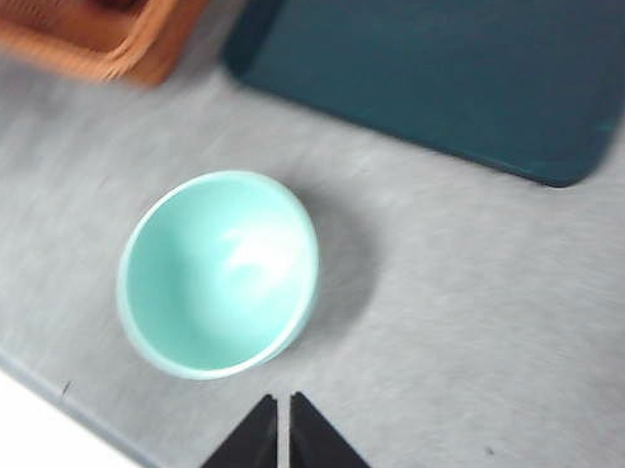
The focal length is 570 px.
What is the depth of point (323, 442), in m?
0.097
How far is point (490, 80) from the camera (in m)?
0.351
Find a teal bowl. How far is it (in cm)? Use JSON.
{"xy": [217, 274], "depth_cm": 37.9}
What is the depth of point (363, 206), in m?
0.360
